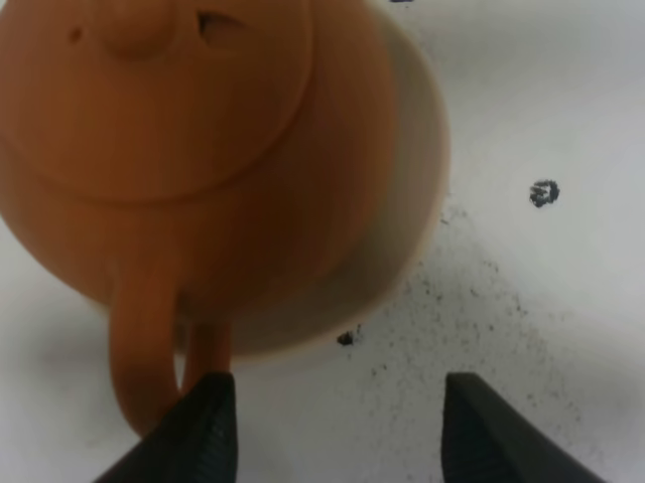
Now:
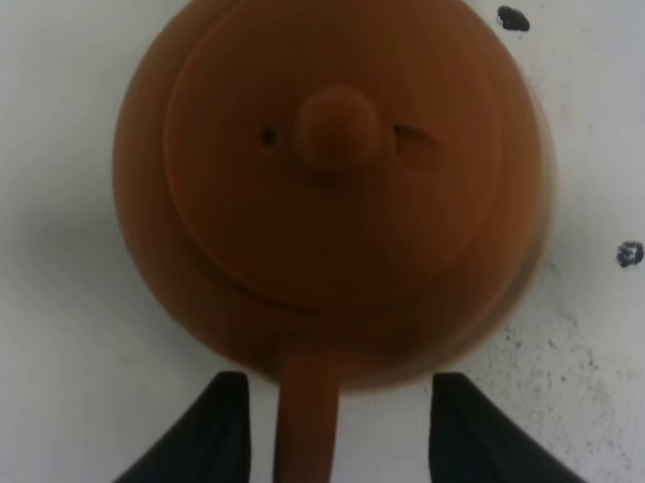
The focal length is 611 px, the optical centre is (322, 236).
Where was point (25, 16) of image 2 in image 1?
out of view
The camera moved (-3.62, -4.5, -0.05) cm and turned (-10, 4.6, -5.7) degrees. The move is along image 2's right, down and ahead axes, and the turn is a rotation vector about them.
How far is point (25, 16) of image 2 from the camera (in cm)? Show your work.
Match in image 1: out of view, so can't triangulate
Depth by eye ≈ 15.4 cm
